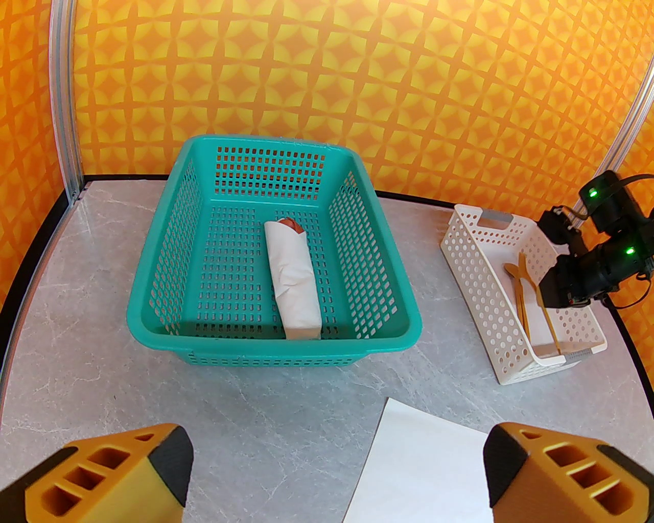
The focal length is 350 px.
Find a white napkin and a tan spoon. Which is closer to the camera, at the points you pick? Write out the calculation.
White napkin: pixel (292, 269), depth ≈ 41.5 cm
Tan spoon: pixel (512, 269), depth ≈ 56.5 cm
Compare the depths: 41.5 < 56.5
Closer: white napkin
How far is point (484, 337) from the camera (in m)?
0.431
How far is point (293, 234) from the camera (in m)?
0.453
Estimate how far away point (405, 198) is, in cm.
68.0
